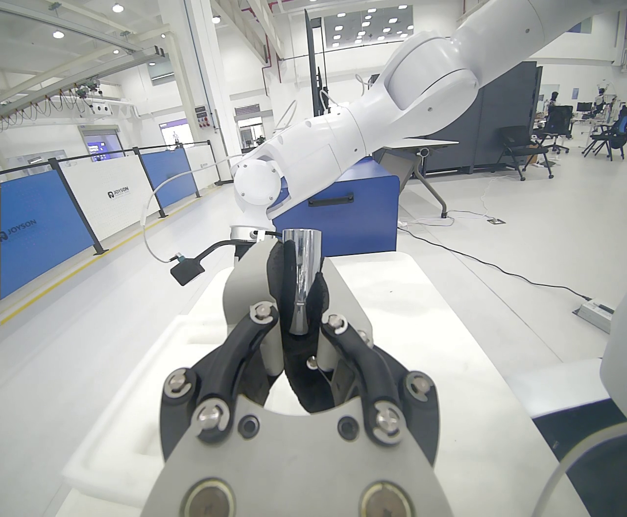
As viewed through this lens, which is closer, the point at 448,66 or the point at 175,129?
the point at 448,66

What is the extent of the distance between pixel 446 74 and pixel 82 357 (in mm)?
2020

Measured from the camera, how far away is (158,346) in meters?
0.45

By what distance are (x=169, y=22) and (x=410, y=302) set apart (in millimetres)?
6441

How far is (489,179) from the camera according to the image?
11.084 feet

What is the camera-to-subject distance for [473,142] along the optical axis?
11.793 ft

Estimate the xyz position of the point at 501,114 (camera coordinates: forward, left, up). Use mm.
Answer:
(3273, -3030, 2232)

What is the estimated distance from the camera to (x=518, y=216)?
86.04 inches

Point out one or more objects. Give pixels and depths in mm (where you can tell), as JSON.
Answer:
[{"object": "small black box", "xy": [186, 270], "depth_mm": 356}, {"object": "thin white cable", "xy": [143, 221]}]

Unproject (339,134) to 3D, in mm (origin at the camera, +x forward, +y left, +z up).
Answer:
(350, -59, 194)

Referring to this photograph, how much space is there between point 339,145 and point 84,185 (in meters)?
3.78

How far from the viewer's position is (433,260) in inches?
69.05

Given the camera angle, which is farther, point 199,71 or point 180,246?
point 199,71

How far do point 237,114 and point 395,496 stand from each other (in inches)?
326.96

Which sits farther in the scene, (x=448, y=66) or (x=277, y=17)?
(x=277, y=17)

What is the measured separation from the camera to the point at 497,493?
0.700 ft

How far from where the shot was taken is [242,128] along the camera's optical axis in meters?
6.96

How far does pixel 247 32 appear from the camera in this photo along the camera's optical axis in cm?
546.0
